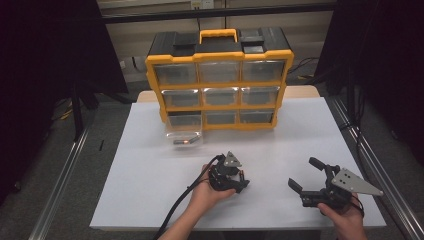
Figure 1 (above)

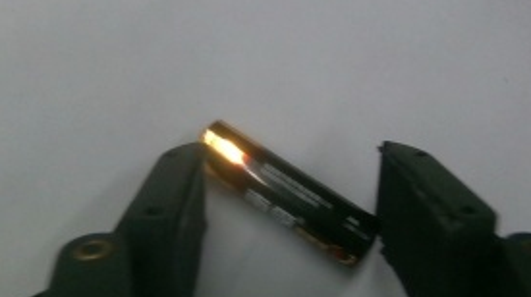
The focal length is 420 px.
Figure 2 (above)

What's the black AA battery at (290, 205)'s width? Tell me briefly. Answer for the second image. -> About 0.013 meters across.
